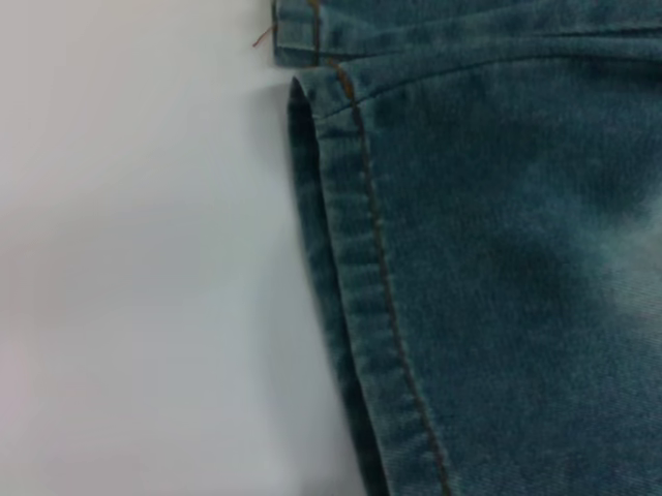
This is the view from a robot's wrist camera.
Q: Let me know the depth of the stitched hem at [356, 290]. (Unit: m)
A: 0.220 m.
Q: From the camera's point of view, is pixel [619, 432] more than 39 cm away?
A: No.
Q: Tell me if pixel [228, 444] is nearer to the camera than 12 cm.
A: No.
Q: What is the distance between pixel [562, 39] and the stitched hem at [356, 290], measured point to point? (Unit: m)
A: 0.108 m.
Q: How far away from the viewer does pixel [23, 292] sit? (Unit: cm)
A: 22.5 cm.
